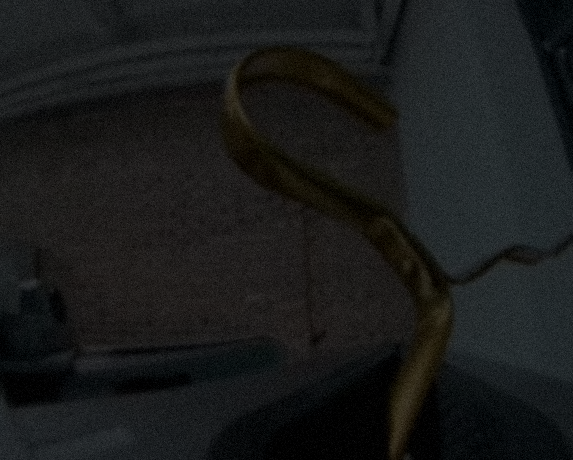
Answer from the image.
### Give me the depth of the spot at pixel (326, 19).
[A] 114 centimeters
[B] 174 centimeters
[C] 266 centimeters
[B] 174 centimeters

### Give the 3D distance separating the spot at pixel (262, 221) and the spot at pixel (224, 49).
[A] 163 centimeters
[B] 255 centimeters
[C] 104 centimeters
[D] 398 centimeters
[C] 104 centimeters

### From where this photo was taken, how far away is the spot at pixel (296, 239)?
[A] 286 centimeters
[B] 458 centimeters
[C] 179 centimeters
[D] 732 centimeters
[C] 179 centimeters

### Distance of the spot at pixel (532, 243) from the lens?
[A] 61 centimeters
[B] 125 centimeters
[A] 61 centimeters

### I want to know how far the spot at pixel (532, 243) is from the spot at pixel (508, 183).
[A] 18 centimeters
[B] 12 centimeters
[A] 18 centimeters

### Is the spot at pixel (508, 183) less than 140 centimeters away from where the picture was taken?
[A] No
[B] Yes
[B] Yes

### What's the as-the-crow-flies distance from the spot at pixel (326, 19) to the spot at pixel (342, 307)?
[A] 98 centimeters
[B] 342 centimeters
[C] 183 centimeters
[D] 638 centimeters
[C] 183 centimeters

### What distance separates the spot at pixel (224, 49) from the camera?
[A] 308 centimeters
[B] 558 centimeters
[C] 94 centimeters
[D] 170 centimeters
[D] 170 centimeters

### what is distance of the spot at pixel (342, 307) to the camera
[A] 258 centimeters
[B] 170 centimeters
[B] 170 centimeters

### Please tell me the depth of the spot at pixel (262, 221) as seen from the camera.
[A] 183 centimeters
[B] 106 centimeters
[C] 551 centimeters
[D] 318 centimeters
[A] 183 centimeters

